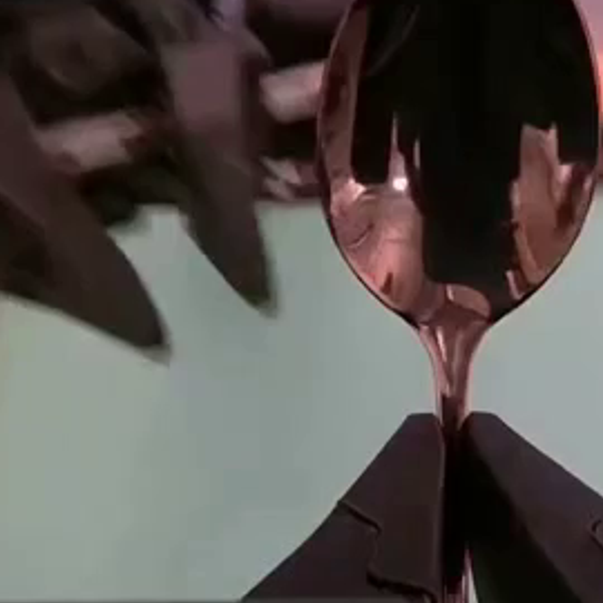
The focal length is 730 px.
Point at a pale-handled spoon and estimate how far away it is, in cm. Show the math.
Location: (458, 115)
Opposite edges: (327, 188), (592, 188)
Span in the image = 592 - 327 = 265 px
True span ≈ 4.1 cm
Distance = focal length · true span / span in the image = 730 · 4.1 / 265 = 11.3 cm
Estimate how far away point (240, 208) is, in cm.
17.6
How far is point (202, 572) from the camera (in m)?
0.34
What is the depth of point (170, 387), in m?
0.41
